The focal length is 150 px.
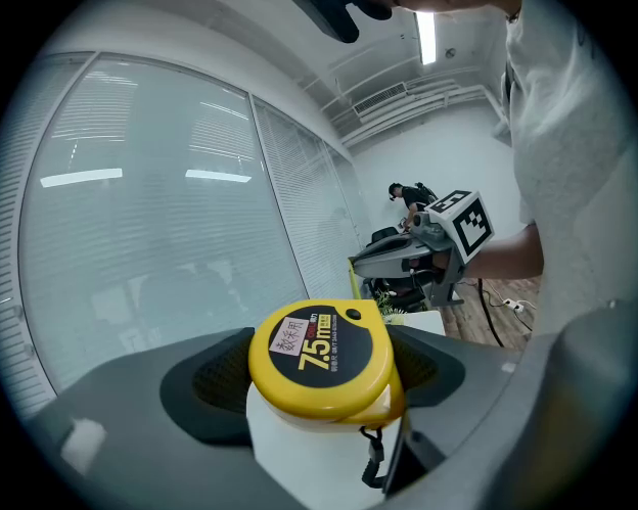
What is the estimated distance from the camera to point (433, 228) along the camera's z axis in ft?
0.576

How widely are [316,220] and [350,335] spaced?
1048 millimetres

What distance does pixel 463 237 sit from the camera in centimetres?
14.0

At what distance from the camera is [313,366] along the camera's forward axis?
0.244 ft

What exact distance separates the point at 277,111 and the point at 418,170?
2306 mm

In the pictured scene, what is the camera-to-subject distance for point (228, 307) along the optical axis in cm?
50.2

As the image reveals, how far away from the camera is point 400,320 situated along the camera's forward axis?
13.37 inches

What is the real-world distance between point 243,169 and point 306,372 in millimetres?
862

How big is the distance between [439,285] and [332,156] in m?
2.055

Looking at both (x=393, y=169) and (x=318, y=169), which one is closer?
(x=318, y=169)

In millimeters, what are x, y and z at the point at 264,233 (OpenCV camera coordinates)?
(-261, -102, 708)

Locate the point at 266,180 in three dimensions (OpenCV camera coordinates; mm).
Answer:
(-294, -414, 782)

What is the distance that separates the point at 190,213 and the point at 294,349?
24.02 inches

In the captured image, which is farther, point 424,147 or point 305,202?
point 424,147

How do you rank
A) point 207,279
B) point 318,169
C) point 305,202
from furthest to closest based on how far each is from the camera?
point 318,169 → point 305,202 → point 207,279

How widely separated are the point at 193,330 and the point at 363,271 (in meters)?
0.537

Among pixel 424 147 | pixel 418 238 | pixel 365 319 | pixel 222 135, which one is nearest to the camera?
pixel 365 319

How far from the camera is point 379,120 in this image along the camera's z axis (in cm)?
184.3

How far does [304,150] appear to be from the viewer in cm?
120.9

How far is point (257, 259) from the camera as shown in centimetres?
64.9

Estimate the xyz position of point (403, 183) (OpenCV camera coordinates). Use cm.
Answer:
(142.0, -121.0, 225.6)

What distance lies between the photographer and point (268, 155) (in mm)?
831

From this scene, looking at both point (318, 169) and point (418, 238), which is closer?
point (418, 238)
